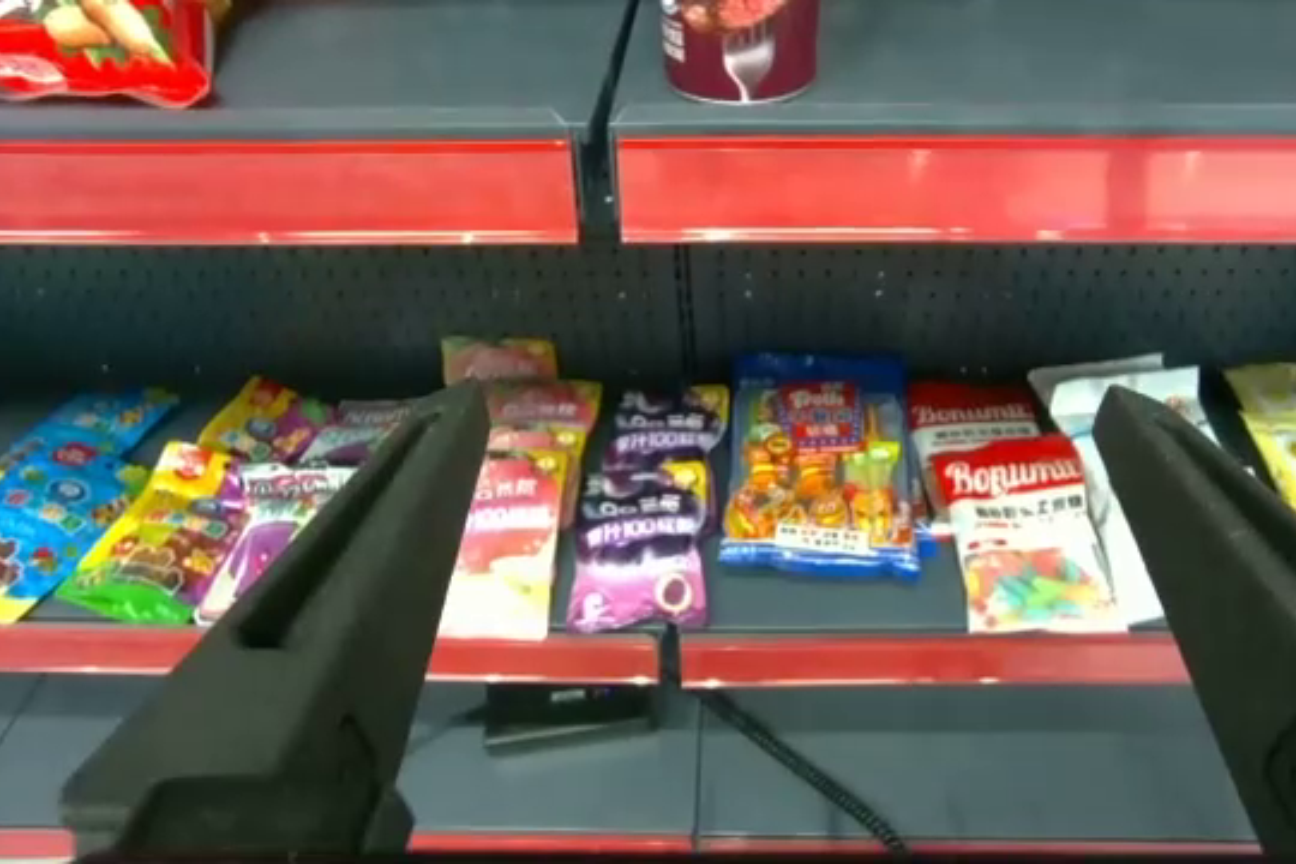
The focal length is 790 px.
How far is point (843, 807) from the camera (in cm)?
88.4
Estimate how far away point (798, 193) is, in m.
0.31
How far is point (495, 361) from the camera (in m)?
0.77
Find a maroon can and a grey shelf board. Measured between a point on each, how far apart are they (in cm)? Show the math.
Maroon can: pixel (742, 44), depth ~ 30.1 cm
Grey shelf board: pixel (1105, 68), depth ~ 33.7 cm
Difference in the image plane ~ 15.7 cm
Depth difference = 33.7 - 30.1 = 3.6 cm
Straight-line distance = sqrt(difference in the image plane**2 + depth difference**2) = sqrt(15.7**2 + 3.6**2) = 16.1 cm
